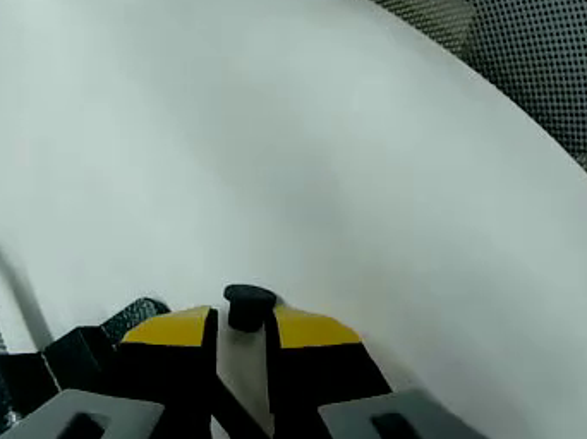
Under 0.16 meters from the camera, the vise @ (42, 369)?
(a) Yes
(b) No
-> (a)
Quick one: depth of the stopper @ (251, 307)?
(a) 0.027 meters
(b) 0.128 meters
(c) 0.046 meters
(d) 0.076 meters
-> (b)
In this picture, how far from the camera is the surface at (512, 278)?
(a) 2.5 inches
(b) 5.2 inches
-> (b)
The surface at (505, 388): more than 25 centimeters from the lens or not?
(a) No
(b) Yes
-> (a)
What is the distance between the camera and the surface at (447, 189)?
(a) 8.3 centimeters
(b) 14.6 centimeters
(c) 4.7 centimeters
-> (b)
